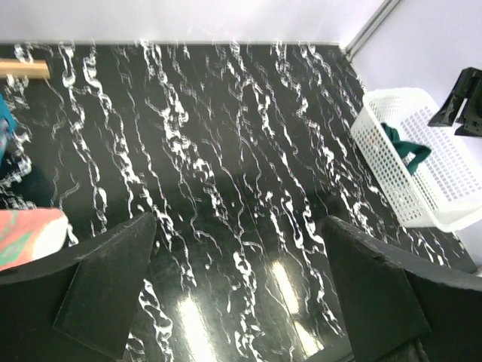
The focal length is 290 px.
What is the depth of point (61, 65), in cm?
55.9
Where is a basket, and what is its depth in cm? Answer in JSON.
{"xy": [440, 197], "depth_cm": 76.6}
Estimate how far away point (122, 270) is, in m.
0.109
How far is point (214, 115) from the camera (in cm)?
63.4
